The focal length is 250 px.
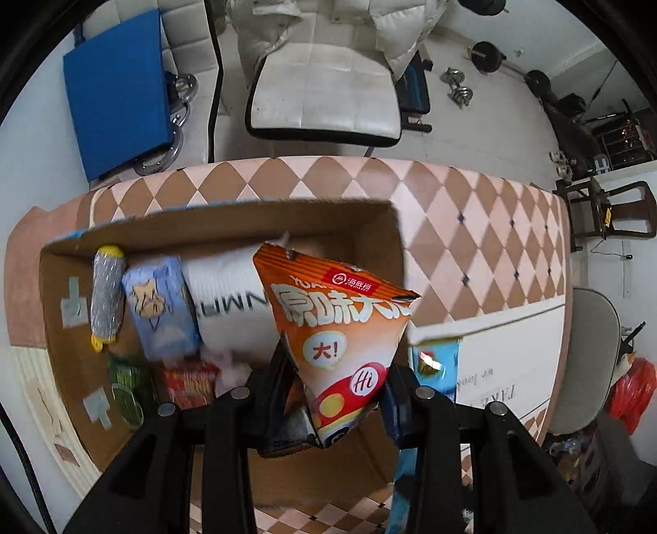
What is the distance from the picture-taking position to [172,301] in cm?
21.2

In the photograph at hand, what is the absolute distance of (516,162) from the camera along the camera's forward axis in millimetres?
1227

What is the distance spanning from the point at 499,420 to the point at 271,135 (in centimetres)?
71.5

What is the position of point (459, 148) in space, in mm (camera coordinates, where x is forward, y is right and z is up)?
(1133, 713, 726)

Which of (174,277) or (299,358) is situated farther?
(174,277)

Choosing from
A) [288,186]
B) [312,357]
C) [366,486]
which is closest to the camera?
[312,357]

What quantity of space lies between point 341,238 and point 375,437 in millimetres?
218

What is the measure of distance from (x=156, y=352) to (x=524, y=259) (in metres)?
0.544

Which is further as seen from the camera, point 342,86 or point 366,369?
point 342,86

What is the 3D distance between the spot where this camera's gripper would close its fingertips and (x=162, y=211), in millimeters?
142

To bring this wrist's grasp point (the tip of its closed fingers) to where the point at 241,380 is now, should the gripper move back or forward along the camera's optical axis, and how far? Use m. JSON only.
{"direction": "forward", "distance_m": 0.070}

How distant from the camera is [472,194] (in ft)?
1.022

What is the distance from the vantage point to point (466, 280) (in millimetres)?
314

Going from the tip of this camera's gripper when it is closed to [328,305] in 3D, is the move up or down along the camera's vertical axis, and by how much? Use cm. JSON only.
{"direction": "up", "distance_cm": 2.6}

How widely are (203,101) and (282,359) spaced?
76.6 cm

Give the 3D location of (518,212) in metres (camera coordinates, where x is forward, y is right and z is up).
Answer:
(0.333, 0.320, 0.113)

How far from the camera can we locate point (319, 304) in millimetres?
87

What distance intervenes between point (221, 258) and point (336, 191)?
0.148 metres

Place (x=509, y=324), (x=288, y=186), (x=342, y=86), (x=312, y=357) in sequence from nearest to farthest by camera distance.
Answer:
1. (x=312, y=357)
2. (x=288, y=186)
3. (x=509, y=324)
4. (x=342, y=86)

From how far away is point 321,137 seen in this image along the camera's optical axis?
0.617 m

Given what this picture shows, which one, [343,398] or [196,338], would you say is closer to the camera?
[343,398]

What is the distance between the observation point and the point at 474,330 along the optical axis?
32.0cm

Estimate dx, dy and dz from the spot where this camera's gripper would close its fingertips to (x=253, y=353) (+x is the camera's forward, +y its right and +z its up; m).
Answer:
(0.082, -0.069, -0.032)

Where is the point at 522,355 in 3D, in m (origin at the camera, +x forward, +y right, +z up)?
(0.346, 0.347, -0.137)

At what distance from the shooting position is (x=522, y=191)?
335 millimetres

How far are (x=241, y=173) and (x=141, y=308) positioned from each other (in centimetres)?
18.5

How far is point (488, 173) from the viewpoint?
1.167 meters
